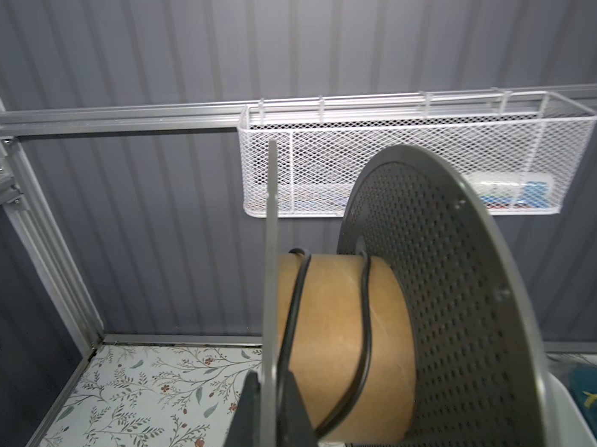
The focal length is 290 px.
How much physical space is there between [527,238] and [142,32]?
698mm

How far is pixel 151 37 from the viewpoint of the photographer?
15.14 inches

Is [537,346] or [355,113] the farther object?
[355,113]

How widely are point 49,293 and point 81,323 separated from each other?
109mm

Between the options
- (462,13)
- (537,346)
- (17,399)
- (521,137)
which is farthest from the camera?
(17,399)

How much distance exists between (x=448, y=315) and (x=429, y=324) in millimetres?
13

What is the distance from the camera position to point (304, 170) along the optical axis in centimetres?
35.0

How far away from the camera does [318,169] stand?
0.353 m

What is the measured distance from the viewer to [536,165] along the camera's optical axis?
0.363 m

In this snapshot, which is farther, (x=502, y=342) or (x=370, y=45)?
(x=370, y=45)

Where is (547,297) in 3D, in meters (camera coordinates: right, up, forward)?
(0.482, -0.137, 0.619)

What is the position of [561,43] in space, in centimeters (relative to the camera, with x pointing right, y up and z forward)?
(33.4, 21.6, 40.9)

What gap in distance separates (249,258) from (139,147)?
273 millimetres

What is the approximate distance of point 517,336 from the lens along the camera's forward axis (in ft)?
0.258

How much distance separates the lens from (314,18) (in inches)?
15.07

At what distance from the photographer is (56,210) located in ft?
1.656

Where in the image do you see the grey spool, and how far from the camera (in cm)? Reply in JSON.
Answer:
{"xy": [447, 305], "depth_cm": 10.6}

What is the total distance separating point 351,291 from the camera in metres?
0.132
